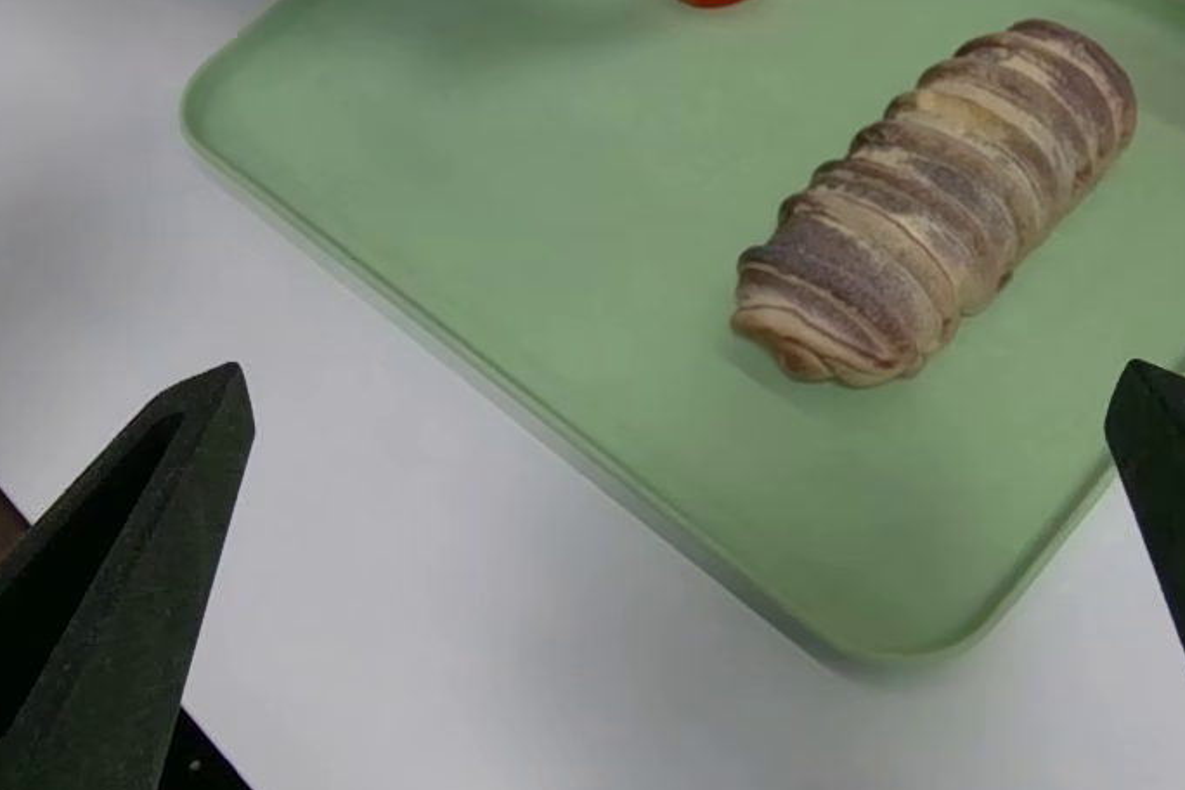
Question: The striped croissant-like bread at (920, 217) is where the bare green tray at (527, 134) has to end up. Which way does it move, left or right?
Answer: Right.

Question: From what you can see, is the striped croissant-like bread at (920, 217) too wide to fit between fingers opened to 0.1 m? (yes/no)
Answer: No.

